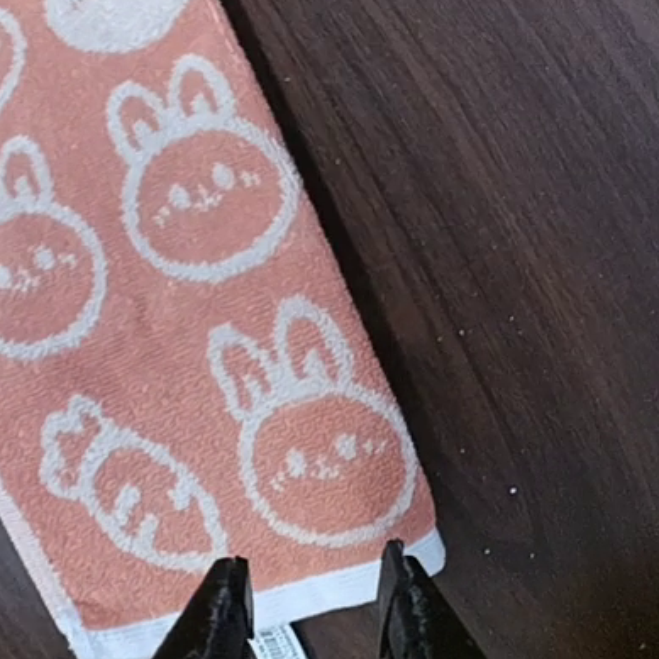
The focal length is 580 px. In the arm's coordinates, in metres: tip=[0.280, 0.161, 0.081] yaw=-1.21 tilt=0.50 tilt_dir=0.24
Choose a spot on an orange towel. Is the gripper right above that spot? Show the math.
Orange towel: at (168, 388)
Where the gripper would land: (301, 490)
Error right in the picture ≈ -0.036 m
Error up in the picture ≈ 0.029 m
Picture right, in the arm's axes = (cos(yaw), sin(yaw)) = (cos(-1.21), sin(-1.21)) = (0.353, -0.936)
Picture up, in the arm's axes = (-sin(yaw), cos(yaw)) = (0.936, 0.353)
Move = error right * picture right + error up * picture up = -0.036 * (0.353, -0.936) + 0.029 * (0.936, 0.353) = (0.014, 0.044) m
Target = tip + move = (0.280, 0.161) + (0.014, 0.044) = (0.294, 0.205) m
Length of the move = sqrt(0.014^2 + 0.044^2) = 0.046 m
Lined up (within 0.02 m)? 0.046 >= 0.02, so no
